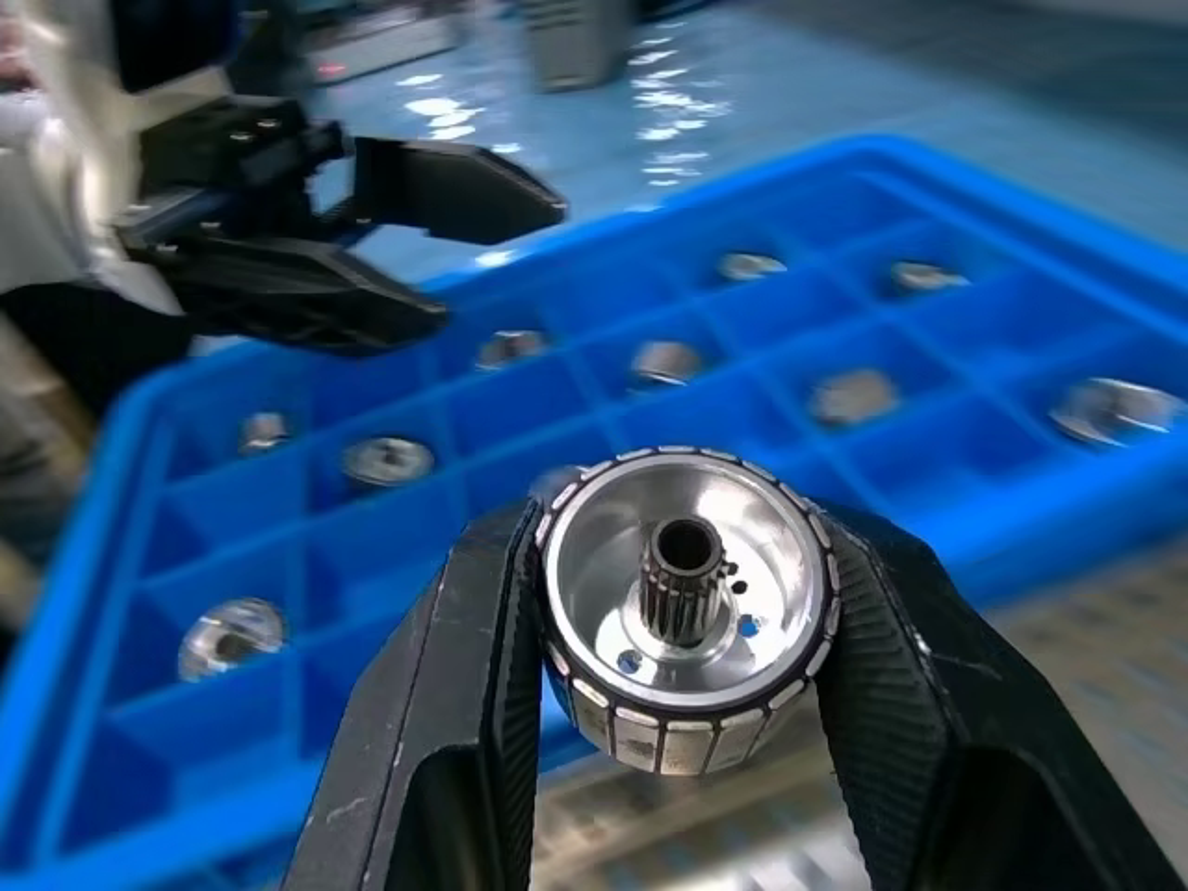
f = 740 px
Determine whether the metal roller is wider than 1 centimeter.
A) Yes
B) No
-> A) Yes
